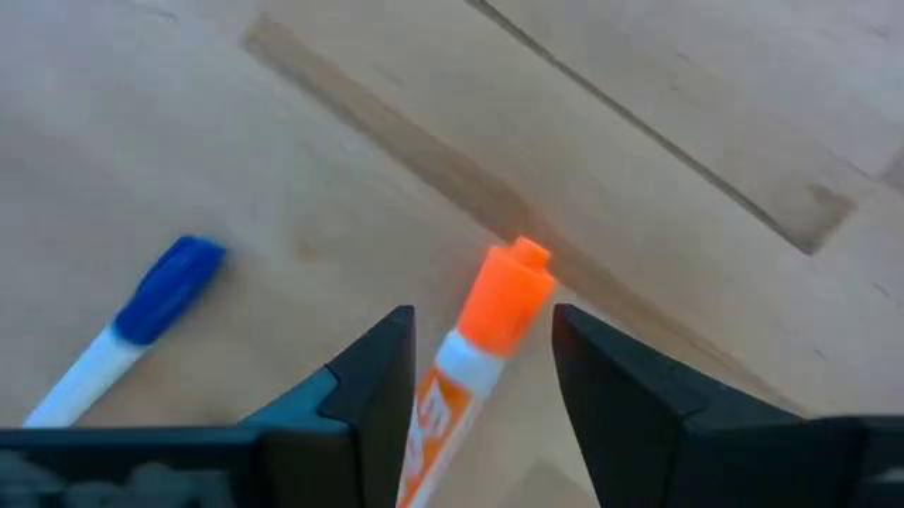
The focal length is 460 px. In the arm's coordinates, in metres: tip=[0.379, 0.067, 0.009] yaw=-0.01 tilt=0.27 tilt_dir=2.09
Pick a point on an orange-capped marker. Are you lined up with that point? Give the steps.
Orange-capped marker: pixel (486, 318)
Going straight down, the gripper lands at: (494, 324)
Gap right in the picture: about -0.002 m
Gap up in the picture: about 0.002 m
Picture right, in the arm's axes = (cos(yaw), sin(yaw)) = (cos(-0.01), sin(-0.01)) = (1.000, -0.010)
Picture up, in the arm's axes = (-sin(yaw), cos(yaw)) = (0.010, 1.000)
Move = gap right * picture right + gap up * picture up = -0.002 * (1.000, -0.010) + 0.002 * (0.010, 1.000) = (-0.002, 0.002) m
Target = tip + move = (0.379, 0.067) + (-0.002, 0.002) = (0.377, 0.069) m
Distance to move = sqrt((-0.002)^2 + 0.002^2) = 0.003 m
Lined up (within 0.02 m)? 0.003 < 0.02, so yes
